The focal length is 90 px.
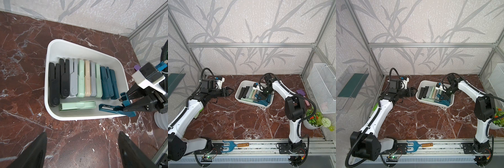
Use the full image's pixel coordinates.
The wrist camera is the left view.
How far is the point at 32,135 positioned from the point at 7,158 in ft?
0.207

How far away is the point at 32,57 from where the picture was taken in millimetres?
329

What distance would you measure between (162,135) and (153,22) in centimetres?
70.0

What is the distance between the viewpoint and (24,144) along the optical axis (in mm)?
244

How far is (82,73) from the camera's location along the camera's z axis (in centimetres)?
37.2

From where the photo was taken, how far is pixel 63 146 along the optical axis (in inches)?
11.38

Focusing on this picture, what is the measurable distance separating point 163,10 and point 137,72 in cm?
68.8

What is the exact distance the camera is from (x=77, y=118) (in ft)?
0.861

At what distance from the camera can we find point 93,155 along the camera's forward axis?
327 mm

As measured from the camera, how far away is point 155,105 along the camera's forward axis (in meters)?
0.250

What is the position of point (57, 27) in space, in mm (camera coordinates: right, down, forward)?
(-123, -241, 426)

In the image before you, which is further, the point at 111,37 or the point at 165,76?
the point at 111,37

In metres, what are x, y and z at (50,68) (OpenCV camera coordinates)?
(-0.115, -0.050, 0.319)

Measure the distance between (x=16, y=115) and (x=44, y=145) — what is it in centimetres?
22.3

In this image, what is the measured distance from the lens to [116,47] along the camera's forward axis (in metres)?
0.627

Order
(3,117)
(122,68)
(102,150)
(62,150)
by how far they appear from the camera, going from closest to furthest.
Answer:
(3,117)
(62,150)
(102,150)
(122,68)

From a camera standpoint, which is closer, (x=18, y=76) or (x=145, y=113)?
(x=18, y=76)
